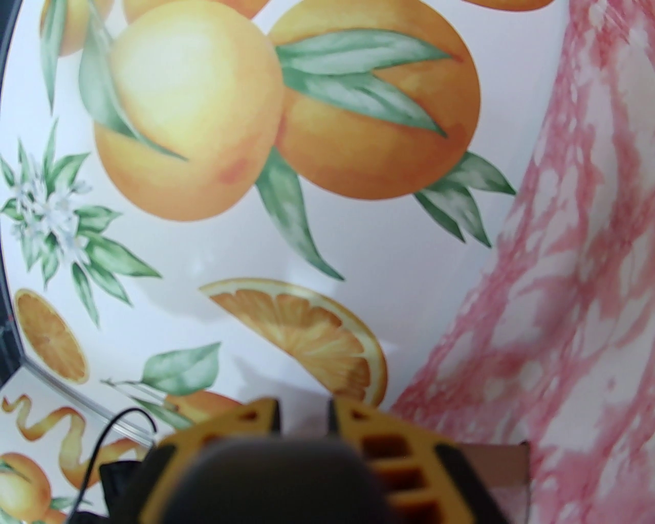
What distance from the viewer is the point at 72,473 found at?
1.714 ft

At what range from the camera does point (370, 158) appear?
0.39 metres

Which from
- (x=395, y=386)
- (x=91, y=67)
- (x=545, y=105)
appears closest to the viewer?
(x=545, y=105)

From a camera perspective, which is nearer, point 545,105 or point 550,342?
point 550,342

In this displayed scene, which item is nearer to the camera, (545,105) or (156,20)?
(545,105)

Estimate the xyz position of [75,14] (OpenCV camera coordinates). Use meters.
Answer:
(-0.377, -0.378, 0.336)

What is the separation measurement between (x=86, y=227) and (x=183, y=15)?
377mm

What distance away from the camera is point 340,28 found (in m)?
0.33

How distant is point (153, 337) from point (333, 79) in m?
0.52

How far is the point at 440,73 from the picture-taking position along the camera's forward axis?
33.5 centimetres

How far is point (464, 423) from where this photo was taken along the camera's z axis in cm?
29.8

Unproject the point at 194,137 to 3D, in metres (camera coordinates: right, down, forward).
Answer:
(-0.146, -0.140, 0.407)

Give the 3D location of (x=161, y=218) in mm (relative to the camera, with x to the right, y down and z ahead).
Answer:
(-211, -40, 461)

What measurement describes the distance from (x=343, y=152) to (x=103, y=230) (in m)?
0.40

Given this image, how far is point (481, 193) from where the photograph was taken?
38.4 cm

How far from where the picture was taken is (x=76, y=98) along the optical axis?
0.40 m

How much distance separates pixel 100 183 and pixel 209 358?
0.35m

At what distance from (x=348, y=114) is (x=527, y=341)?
31.0 centimetres

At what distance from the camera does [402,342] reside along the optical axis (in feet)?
1.60

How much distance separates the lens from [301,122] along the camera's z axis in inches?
15.08

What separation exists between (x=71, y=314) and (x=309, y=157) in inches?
23.66

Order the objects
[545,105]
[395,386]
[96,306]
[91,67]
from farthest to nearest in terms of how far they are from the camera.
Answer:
1. [96,306]
2. [395,386]
3. [91,67]
4. [545,105]

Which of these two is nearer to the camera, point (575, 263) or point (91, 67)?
point (575, 263)
